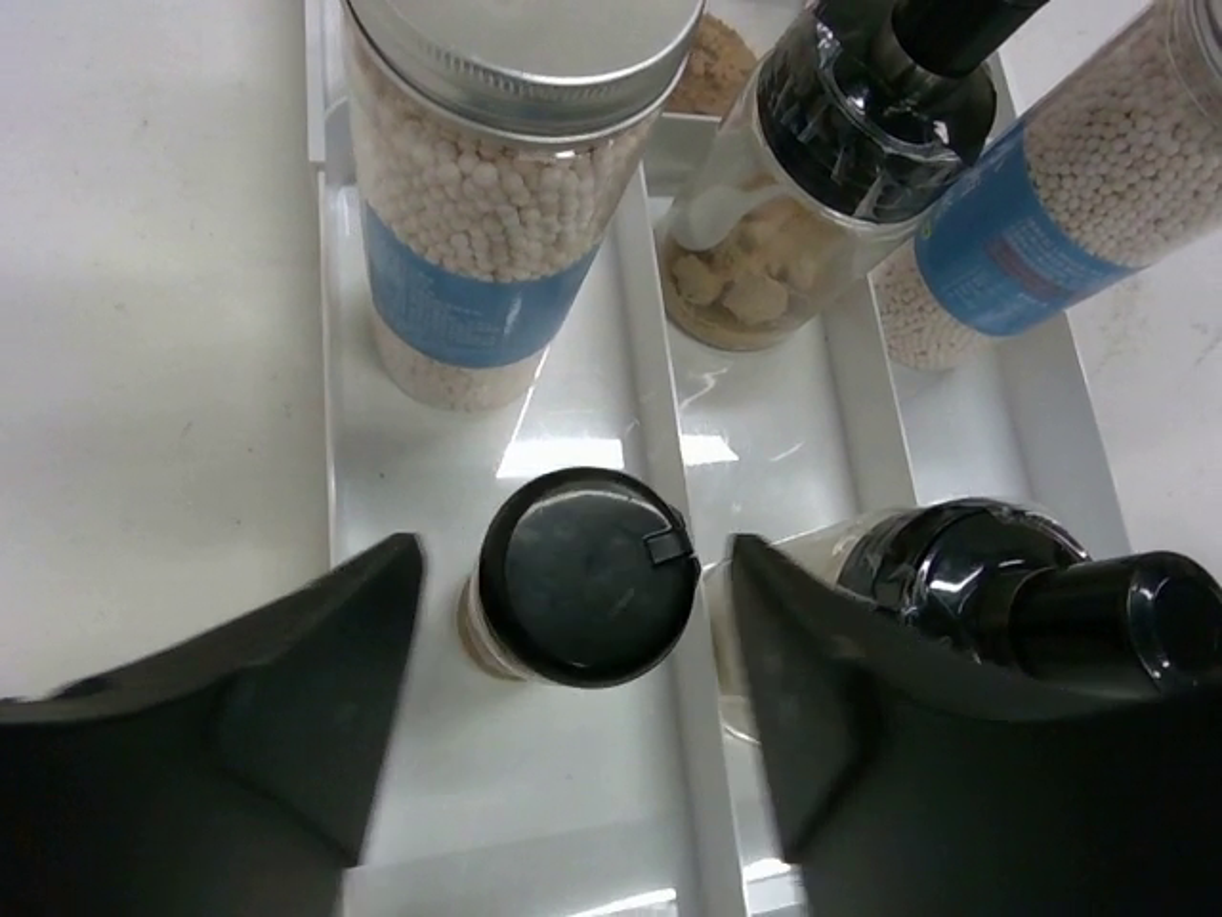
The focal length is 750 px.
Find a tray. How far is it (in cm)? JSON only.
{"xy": [808, 434], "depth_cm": 27.5}
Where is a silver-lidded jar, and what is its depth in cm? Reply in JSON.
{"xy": [503, 113], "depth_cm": 11.3}
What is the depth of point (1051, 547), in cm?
15.1
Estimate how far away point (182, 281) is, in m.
0.239
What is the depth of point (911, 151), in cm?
17.6
